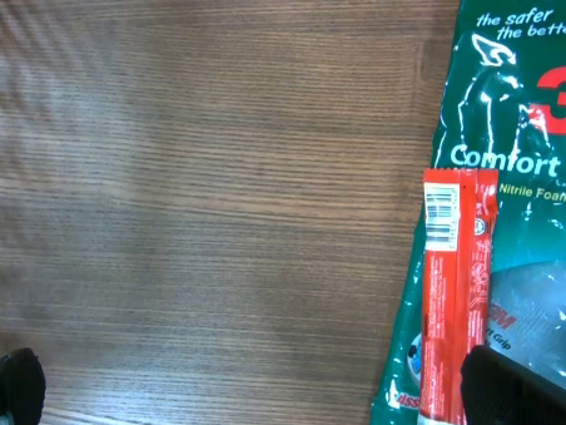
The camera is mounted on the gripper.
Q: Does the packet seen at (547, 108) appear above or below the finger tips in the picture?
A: Above
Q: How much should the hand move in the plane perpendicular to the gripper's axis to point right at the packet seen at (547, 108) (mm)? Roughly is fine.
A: Right by 132 millimetres / up by 40 millimetres
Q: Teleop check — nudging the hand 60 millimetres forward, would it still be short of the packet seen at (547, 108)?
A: Yes
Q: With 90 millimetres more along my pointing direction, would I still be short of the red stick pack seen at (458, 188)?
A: Yes
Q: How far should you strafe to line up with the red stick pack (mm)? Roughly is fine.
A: Right by 97 millimetres
